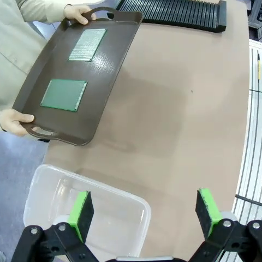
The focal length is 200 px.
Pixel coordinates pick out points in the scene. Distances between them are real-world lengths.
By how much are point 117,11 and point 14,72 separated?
1.167 feet

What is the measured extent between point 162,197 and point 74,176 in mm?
237

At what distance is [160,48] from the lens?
654 millimetres

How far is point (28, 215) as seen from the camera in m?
0.468

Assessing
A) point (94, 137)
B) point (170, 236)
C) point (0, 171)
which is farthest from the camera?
point (0, 171)

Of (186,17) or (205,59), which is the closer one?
(205,59)

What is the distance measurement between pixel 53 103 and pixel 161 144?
313mm

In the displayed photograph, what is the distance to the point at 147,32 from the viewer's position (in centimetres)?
69.1

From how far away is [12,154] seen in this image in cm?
166.9

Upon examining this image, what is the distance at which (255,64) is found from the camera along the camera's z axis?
2.358 ft

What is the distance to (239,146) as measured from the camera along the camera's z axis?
0.503m

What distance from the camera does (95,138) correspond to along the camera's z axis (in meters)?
0.594

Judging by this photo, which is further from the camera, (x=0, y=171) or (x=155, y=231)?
(x=0, y=171)

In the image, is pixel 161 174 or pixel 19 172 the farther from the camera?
pixel 19 172

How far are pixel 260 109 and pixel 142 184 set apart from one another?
0.543 m

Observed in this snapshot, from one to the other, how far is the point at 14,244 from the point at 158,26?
201.8 cm

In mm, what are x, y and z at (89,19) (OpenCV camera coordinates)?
(-135, -347, 538)

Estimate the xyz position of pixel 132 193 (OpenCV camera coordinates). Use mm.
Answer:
(2, 171, 522)

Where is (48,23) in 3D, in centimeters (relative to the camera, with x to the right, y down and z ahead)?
(-29.4, -37.7, 57.9)

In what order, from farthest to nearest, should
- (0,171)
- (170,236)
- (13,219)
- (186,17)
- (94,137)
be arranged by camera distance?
(0,171)
(13,219)
(186,17)
(94,137)
(170,236)

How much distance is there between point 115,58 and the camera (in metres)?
0.460

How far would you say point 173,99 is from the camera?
58.5 cm

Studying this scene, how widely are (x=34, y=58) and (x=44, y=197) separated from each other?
1.445 ft
